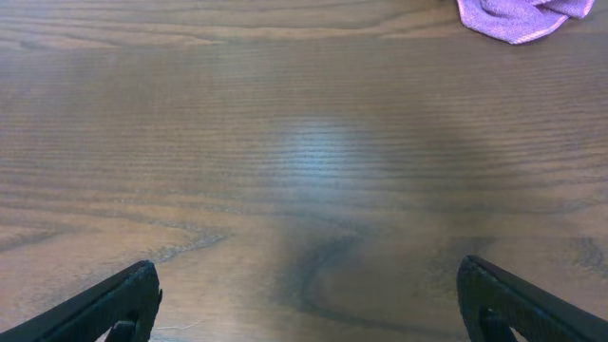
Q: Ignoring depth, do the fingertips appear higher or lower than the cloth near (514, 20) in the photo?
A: lower
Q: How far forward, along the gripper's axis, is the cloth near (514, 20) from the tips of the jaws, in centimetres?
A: approximately 20.7 cm
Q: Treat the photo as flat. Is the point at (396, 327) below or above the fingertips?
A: below
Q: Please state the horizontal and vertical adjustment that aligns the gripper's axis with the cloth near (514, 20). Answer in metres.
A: right by 0.173 m and up by 0.079 m
